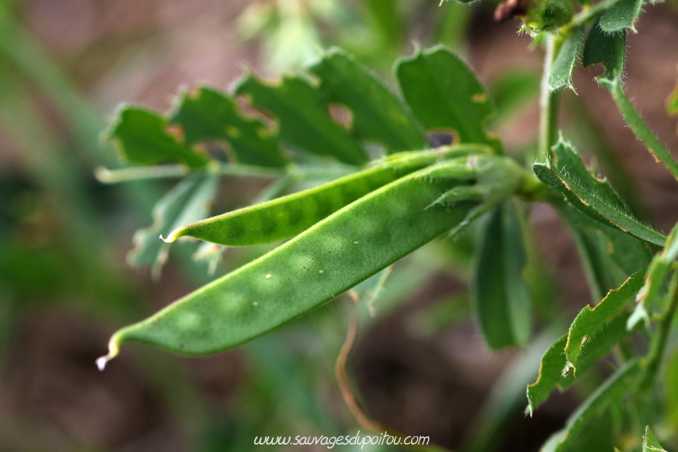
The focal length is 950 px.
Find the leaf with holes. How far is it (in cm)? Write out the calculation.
Pixel: (303, 117)
Endpoints: (245, 76), (365, 162)
Size in pixels = √((365 − 245)² + (162 − 76)²) = 148 px
Actual size ≈ 1.9 cm
Distance = focal length × actual size ÷ size in pixels = 950 × 1.9 ÷ 148 = 12.2 cm
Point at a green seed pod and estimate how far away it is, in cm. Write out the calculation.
Pixel: (304, 270)
Endpoints: (100, 367), (455, 183)
Size in pixels = √((455 − 100)² + (367 − 183)²) = 400 px
Actual size ≈ 3.8 cm
Distance = focal length × actual size ÷ size in pixels = 950 × 3.8 ÷ 400 = 9.0 cm
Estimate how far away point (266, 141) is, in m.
0.129
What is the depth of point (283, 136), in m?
0.127
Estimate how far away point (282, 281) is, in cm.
9.1
